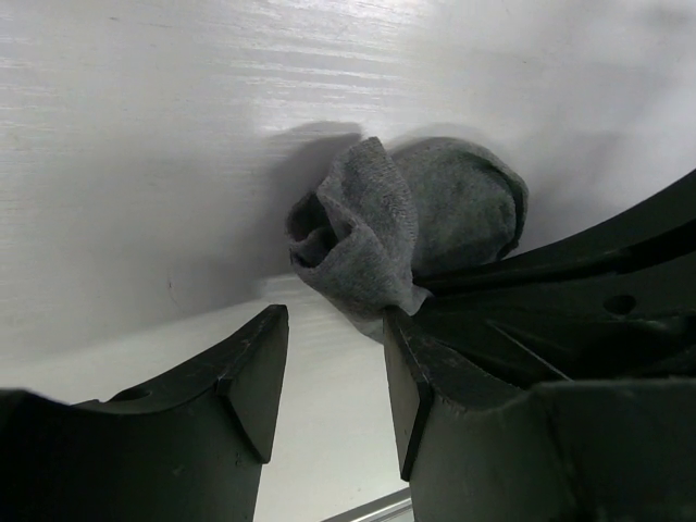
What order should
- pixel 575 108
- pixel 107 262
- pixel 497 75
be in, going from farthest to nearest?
pixel 575 108
pixel 497 75
pixel 107 262

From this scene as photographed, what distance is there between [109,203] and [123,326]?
0.044 metres

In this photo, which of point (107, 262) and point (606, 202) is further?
point (606, 202)

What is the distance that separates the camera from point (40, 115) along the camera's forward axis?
0.337 ft

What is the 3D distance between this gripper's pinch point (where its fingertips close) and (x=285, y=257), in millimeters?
28

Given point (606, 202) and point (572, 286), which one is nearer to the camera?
point (572, 286)

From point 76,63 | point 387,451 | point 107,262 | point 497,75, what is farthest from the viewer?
point 387,451

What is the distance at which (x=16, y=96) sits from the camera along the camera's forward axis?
99 mm

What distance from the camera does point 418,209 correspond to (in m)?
0.164

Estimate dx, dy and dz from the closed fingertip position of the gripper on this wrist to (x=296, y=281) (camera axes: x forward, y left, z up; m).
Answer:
(0.014, 0.015, 0.011)

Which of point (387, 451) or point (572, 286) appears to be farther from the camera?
point (387, 451)

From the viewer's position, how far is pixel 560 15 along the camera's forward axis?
6.12 inches

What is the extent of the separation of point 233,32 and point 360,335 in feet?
0.428

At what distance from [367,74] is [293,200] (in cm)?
4.7

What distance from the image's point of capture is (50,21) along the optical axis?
95mm

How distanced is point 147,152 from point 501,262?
129 millimetres

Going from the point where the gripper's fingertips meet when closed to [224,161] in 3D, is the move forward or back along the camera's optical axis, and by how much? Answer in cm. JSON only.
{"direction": "back", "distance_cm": 2.1}

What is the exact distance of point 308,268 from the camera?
14.0 cm

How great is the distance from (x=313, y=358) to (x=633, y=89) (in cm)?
19.1

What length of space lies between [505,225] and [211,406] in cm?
14.9

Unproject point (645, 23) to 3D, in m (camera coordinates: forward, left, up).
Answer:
(0.176, -0.123, 0.102)

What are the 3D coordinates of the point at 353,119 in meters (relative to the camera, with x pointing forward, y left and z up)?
(0.140, -0.001, 0.049)

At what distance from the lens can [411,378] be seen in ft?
0.276

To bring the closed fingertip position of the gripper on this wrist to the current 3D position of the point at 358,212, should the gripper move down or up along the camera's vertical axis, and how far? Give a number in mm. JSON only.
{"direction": "up", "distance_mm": 34}

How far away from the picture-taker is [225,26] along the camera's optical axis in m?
0.110

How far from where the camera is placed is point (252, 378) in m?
0.097

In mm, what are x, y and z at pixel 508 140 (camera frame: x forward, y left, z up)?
(175, -65, 52)
